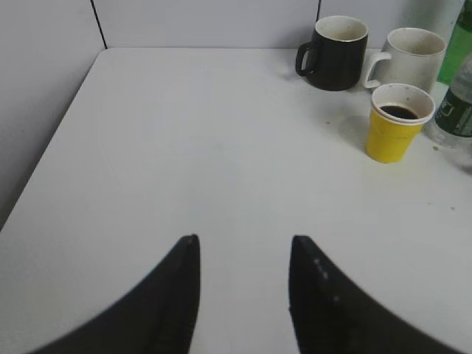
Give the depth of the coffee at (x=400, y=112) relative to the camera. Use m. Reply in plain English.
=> Looking through the camera, the coffee at (x=400, y=112) is about 0.464 m away.
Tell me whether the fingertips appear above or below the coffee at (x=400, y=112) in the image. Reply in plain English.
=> The fingertips appear below the coffee at (x=400, y=112) in the image.
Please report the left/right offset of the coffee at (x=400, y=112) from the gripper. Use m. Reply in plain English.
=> The off-center distance of the coffee at (x=400, y=112) from the gripper centerline is 0.204 m to the right.
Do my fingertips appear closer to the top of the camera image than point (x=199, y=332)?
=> Yes.
